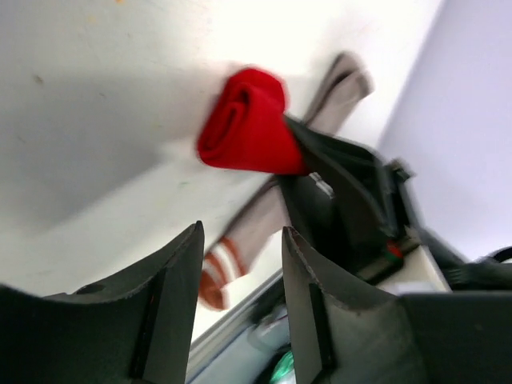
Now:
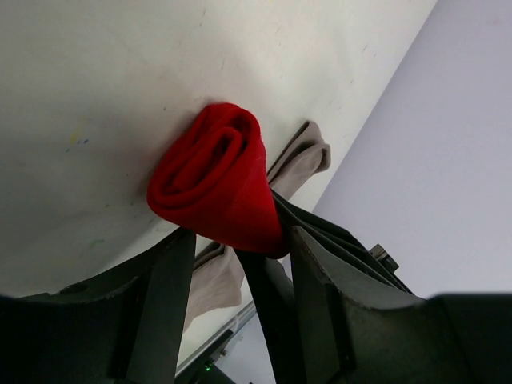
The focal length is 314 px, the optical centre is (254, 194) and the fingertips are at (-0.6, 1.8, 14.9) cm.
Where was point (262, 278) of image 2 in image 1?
[295, 196]
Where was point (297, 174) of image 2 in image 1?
[340, 104]
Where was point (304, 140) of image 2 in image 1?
[339, 72]
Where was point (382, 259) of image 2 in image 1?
[394, 171]
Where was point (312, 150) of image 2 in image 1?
[349, 79]
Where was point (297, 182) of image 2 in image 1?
[343, 110]
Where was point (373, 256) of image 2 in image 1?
[386, 169]
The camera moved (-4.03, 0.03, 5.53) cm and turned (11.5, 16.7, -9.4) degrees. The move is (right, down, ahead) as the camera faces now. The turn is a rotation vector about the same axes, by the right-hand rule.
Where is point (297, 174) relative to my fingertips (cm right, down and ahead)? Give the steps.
Same point in image 1: (340, 104)
Lens distortion: small
With the camera's turn undone = (340, 104) rotated by (-11.5, -16.7, 9.4) degrees = (253, 178)
Shift in x = 253 - 297 = -44 px
Pixels from centre = 253 - 254 = -1 px
Depth = (focal length * move right - pixels from centre * move ahead) / shift = (314 * (-4.03) - (-1) * 5.53) / (-44) = (-1265.42 - (-5.53)) / (-44) = -1259.89 / (-44) = 28.6 cm
Right of the camera = (x - centre x) * depth / focal length = (297 - 254) * 28.6 / 314 = 3.9 cm
Down from the camera = (y - centre y) * depth / focal length = (174 - 194) * 28.6 / 314 = -1.8 cm
Offset = (right, down, depth) - fingertips = (3.9, -1.8, 28.6) - (-0.6, 1.8, 14.9) = (4.5, -3.6, 13.7) cm
Would the fingertips close on that exact spot? no
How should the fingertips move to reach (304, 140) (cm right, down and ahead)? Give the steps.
Same point in image 1: (339, 72)
Lens distortion: small
With the camera's turn undone = (339, 72) rotated by (-11.5, -16.7, 9.4) degrees = (256, 150)
Shift in x = 256 - 304 = -48 px
Pixels from centre = 256 - 254 = 2 px
Depth = (focal length * move right - pixels from centre * move ahead) / shift = (314 * (-4.03) - 2 * 5.53) / (-48) = (-1265.42 - 11.06) / (-48) = -1276.48 / (-48) = 26.6 cm
Right of the camera = (x - centre x) * depth / focal length = (304 - 254) * 26.6 / 314 = 4.2 cm
Down from the camera = (y - centre y) * depth / focal length = (140 - 194) * 26.6 / 314 = -4.6 cm
Offset = (right, down, depth) - fingertips = (4.2, -4.6, 26.6) - (-0.6, 1.8, 14.9) = (4.8, -6.4, 11.7) cm
Would the fingertips close on that exact spot? no
